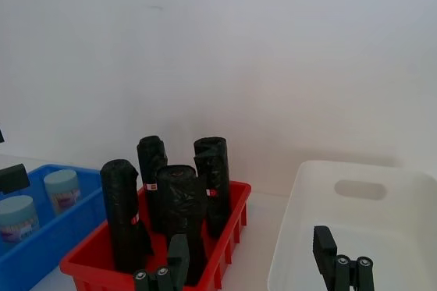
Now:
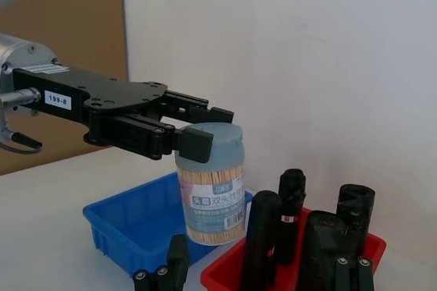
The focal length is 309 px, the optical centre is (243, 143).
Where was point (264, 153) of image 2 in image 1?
[131, 133]
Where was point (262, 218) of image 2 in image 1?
[114, 186]
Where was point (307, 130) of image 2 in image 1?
[165, 101]
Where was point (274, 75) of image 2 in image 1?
[120, 50]
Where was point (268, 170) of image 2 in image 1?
hidden
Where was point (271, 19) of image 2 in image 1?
out of view
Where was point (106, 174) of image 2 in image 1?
out of view
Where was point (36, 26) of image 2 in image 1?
out of view
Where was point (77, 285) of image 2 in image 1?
out of view
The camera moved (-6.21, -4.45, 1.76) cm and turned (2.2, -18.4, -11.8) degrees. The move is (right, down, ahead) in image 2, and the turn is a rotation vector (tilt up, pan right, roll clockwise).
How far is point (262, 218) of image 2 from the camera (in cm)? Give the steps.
Match in image 1: (114, 186)
Lens distortion: small
Corrected for the turn = (114, 186) rotated by (-2.2, 18.4, 11.8) degrees = (212, 179)
Disparity in x = 212 − 262 = -50 px
Pixels from centre = 212 − 243 = -31 px
Depth = (focal length × move right − pixels from centre × move ahead) / disparity = (309 × (-6.21) − (-31) × 1.76) / (-50) = (-1918.89 − (-54.56)) / (-50) = -1864.33 / (-50) = 37.3 cm
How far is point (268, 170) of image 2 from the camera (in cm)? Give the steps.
Match in image 1: hidden, so can't triangulate
Depth ≈ 69.5 cm
